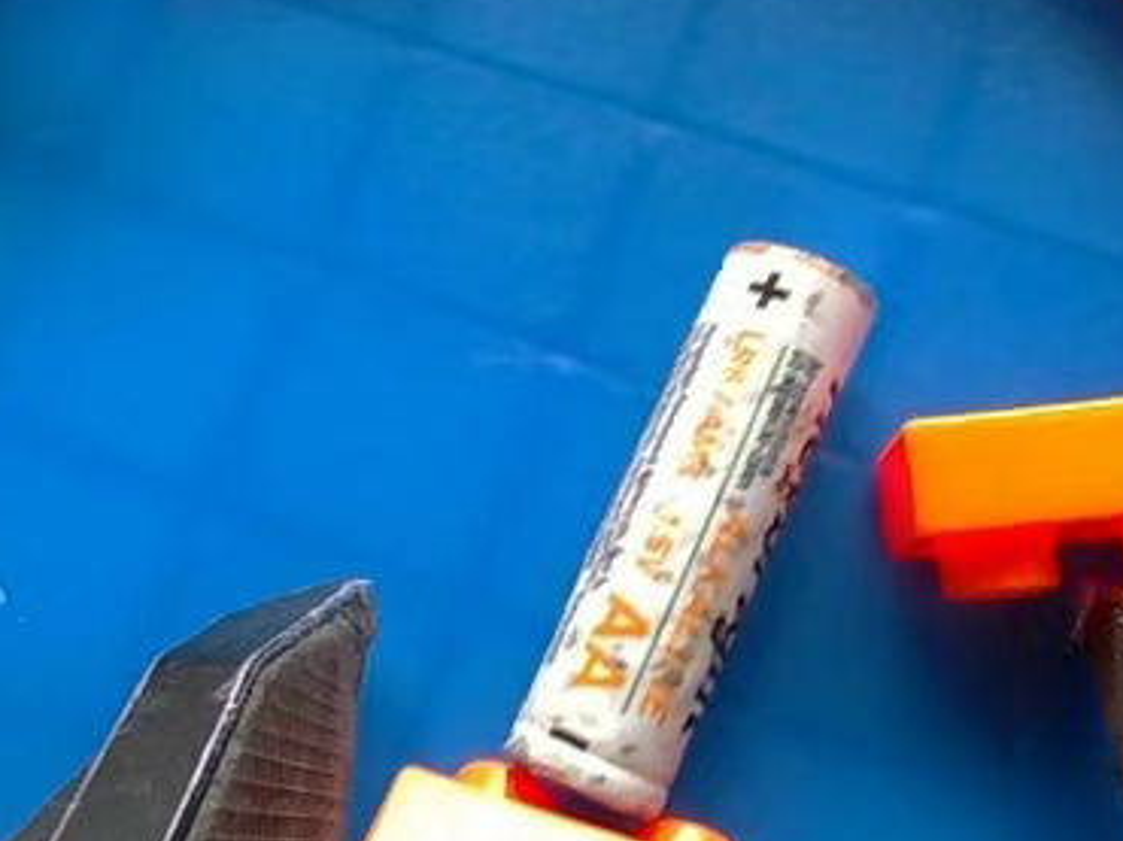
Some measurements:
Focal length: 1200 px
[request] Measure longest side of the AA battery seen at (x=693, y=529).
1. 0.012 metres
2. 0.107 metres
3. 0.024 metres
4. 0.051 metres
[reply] 4
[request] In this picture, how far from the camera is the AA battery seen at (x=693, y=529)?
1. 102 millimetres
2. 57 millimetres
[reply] 1
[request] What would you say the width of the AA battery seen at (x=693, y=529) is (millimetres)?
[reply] 14 millimetres
